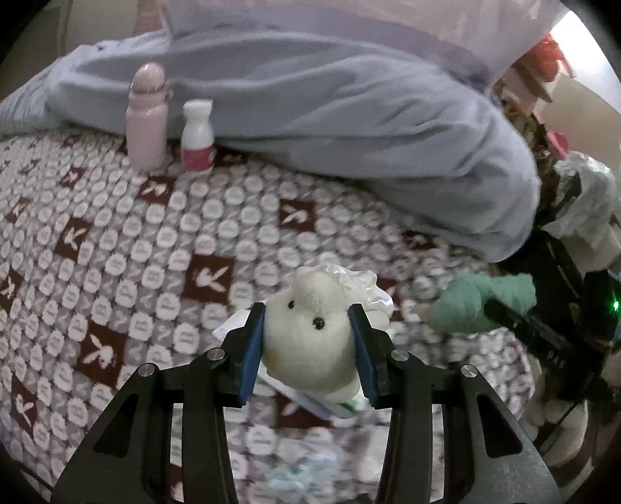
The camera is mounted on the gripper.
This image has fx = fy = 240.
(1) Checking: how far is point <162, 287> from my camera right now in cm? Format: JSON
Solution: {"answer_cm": 20.9}
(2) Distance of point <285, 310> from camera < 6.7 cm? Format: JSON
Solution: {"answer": false}
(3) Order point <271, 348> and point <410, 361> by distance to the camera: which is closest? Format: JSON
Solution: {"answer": "point <410, 361>"}
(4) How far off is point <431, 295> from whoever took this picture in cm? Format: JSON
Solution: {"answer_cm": 26.5}
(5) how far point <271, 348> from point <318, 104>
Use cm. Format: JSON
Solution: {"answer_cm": 28.4}
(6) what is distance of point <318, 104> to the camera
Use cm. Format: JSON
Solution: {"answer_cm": 26.1}
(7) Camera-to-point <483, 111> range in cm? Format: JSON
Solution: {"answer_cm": 22.8}
